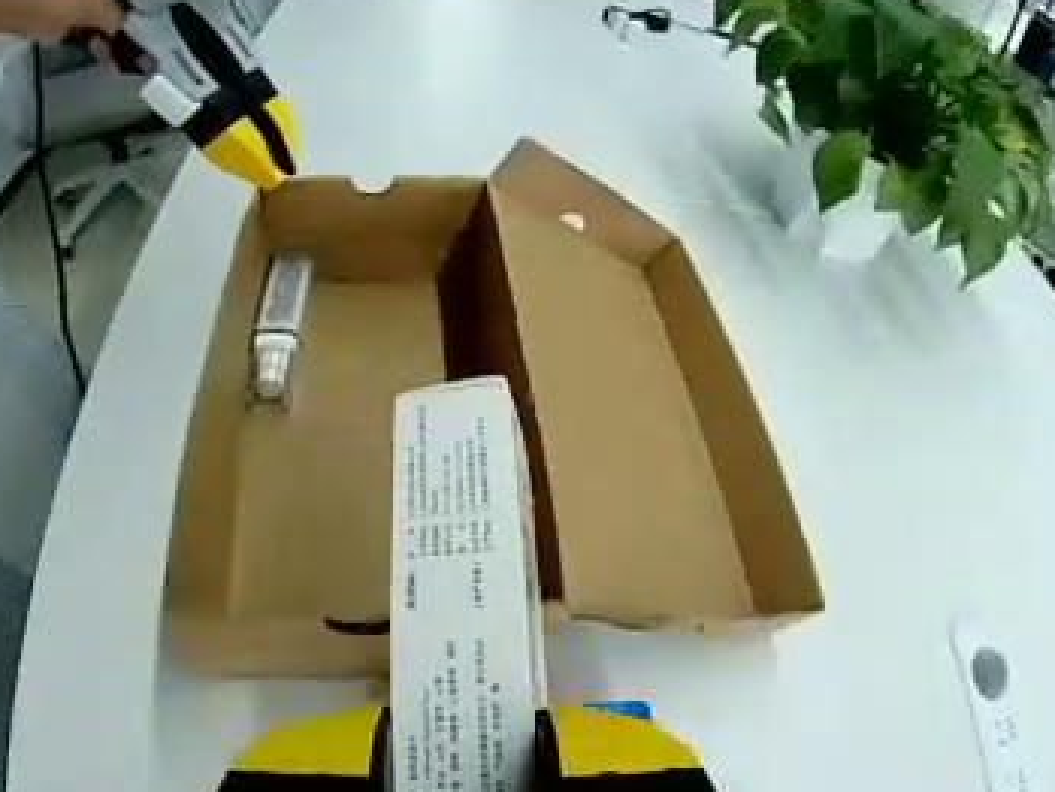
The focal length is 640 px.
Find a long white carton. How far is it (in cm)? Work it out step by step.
Location: (467, 624)
Endpoints: (391, 657), (542, 657)
Apparent span = 542 − 391 = 151 px
Actual span ≈ 2.9 cm
Depth = focal length × actual span ÷ apparent span = 640 × 2.9 ÷ 151 = 12.3 cm
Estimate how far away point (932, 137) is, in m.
0.381
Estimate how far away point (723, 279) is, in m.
0.509
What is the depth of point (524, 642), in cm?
11.5
